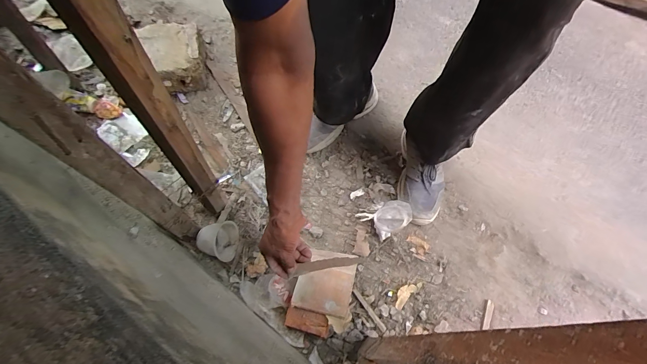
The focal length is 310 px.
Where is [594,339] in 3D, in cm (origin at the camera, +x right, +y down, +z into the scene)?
(14.3, 8.3, 16.4)

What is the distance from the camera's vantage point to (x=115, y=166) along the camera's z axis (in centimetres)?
43.3

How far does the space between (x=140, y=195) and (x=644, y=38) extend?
5.103ft

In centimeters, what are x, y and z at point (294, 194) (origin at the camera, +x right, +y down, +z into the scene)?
(-4.7, 2.0, 49.5)

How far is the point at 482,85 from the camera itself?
19.58 inches

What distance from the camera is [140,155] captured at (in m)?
0.827

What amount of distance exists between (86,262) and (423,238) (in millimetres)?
648

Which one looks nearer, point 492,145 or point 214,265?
point 214,265

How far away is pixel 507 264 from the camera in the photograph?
758 millimetres

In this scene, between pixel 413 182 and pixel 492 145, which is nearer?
pixel 413 182

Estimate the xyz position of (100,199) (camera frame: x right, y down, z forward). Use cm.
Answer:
(-48.3, 3.8, 67.7)

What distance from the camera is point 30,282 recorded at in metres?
0.279

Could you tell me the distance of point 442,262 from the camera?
727mm

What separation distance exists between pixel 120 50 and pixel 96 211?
427 millimetres

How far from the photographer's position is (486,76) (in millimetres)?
481

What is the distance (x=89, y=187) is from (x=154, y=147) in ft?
0.655

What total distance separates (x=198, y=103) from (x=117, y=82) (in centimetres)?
49.7

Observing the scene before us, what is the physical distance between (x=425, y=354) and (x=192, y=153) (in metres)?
0.470

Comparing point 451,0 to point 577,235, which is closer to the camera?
point 577,235

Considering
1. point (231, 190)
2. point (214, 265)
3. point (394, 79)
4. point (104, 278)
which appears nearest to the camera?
point (104, 278)

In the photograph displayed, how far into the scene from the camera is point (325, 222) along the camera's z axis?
0.767 metres

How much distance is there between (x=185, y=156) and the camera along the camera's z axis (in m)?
0.543

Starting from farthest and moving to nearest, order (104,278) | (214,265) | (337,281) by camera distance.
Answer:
1. (214,265)
2. (337,281)
3. (104,278)
